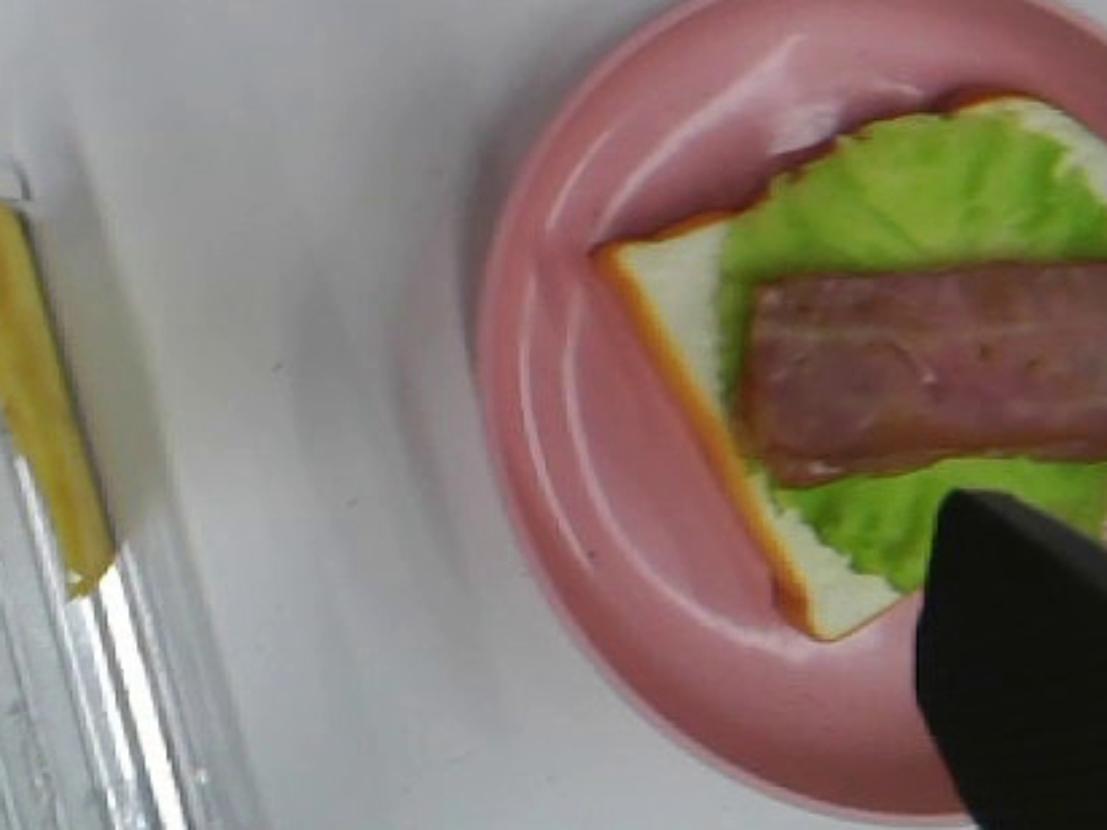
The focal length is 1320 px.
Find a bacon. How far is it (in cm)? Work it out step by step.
Location: (874, 372)
Endpoints: (986, 264), (997, 452)
Size in pixels = √((997 − 986)² + (452 − 264)²) = 188 px
Physical size ≈ 4.5 cm
Distance from the camera = focal length × physical size ÷ size in pixels = 1320 × 4.5 ÷ 188 = 31.6 cm
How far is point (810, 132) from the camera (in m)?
0.35
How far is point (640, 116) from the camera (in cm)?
34.0
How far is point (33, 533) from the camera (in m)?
0.33
